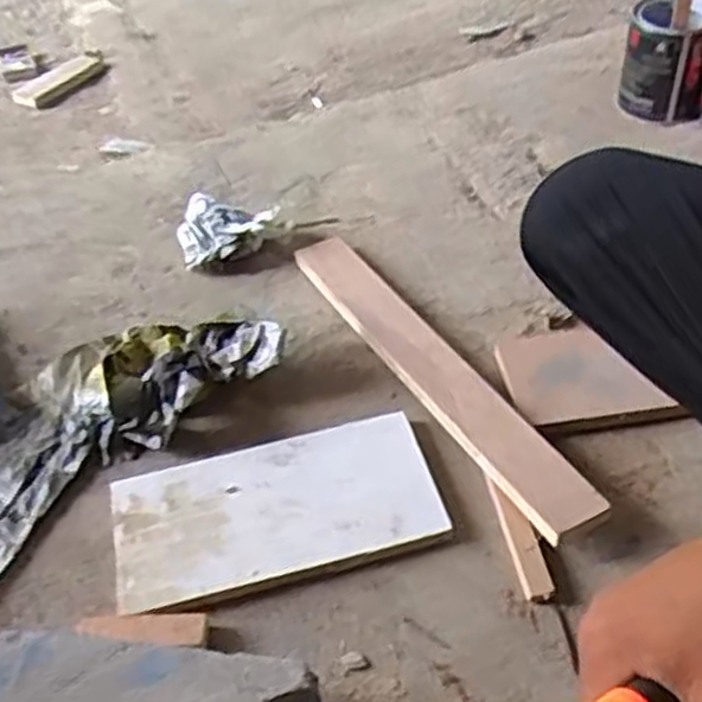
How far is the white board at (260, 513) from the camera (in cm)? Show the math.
Opposite edges: (113, 551), (431, 472)
Real span ≈ 28.3 cm
Span in the image = √((431 − 113)² + (551 − 472)²) = 328 px
Focal length ≈ 850 px
Distance from the camera = focal length × real span / span in the image = 850 × 28.3 / 328 = 73.3 cm
